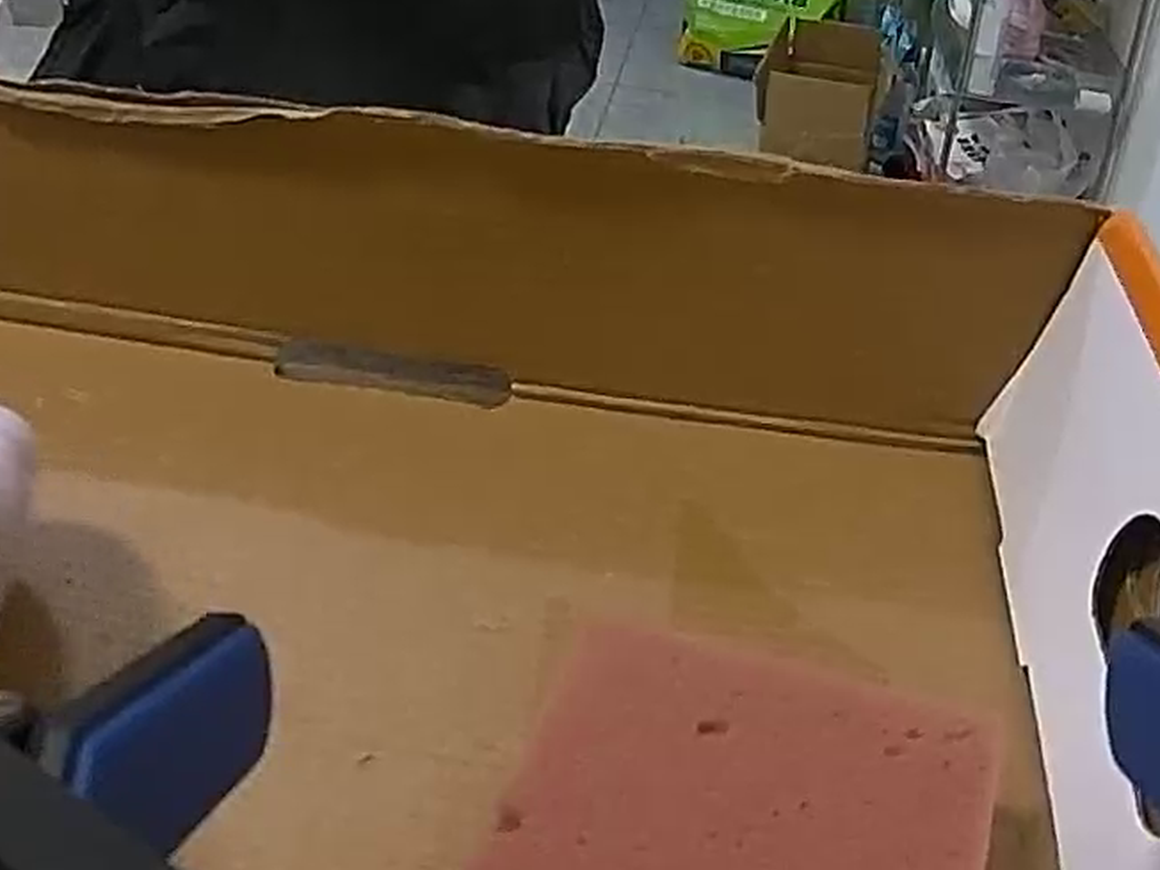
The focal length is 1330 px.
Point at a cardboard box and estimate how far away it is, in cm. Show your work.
Location: (824, 73)
Endpoints: (757, 80), (877, 103)
Span in pixels = sqrt((877 - 757)^2 + (103 - 80)^2) = 122 px
Physical span ≈ 18.5 cm
Distance = focal length * physical span / span in pixels = 1330 * 18.5 / 122 = 201.7 cm
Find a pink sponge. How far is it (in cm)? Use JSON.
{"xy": [824, 812], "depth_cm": 16.7}
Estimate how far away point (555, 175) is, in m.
0.293
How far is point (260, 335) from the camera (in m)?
0.318
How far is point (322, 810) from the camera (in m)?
0.214
